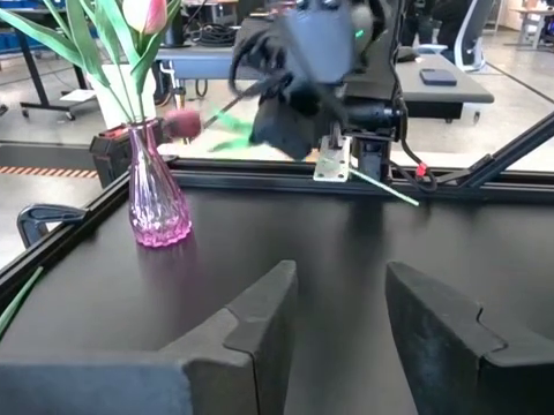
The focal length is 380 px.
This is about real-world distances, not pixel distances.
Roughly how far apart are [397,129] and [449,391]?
0.46 meters

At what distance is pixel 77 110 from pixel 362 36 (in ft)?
13.60

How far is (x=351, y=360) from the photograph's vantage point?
29.7 centimetres

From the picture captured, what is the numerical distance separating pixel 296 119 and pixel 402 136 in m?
0.21

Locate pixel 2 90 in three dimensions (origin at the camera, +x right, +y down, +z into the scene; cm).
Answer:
(-297.7, -127.9, 432.9)

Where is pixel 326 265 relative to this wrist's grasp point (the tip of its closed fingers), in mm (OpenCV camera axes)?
(34, 43, 294)

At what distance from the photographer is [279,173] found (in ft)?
1.91

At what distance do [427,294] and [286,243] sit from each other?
1.188 ft

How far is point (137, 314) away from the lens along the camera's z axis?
1.175 ft

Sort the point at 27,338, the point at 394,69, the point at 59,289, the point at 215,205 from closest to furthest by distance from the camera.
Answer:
the point at 27,338 → the point at 59,289 → the point at 394,69 → the point at 215,205

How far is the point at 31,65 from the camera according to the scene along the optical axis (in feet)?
12.25

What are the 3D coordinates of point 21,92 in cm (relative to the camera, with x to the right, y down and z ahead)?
(-273.9, -123.7, 425.3)

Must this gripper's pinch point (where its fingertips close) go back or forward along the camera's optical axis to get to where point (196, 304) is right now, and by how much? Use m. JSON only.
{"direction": "forward", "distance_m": 0.255}

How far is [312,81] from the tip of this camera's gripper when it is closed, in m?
0.25

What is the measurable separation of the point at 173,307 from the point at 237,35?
0.27 meters

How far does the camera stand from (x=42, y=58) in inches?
200.60

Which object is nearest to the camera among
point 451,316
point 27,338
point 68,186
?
point 451,316

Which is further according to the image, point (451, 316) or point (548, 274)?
point (548, 274)

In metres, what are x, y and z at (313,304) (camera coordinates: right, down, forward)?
(0.035, 0.093, 0.352)

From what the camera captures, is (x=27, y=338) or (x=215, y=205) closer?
(x=27, y=338)

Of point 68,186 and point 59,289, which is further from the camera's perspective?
point 68,186

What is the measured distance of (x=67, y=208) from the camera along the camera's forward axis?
0.48 m

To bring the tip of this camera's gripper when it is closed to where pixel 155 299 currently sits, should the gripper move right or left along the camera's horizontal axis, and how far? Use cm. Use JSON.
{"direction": "left", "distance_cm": 13.7}

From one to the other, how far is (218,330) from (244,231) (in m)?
0.40

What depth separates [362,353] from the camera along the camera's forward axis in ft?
0.99

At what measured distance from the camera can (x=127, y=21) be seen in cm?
31.0

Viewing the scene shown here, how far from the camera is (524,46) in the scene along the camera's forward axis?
5.08 m
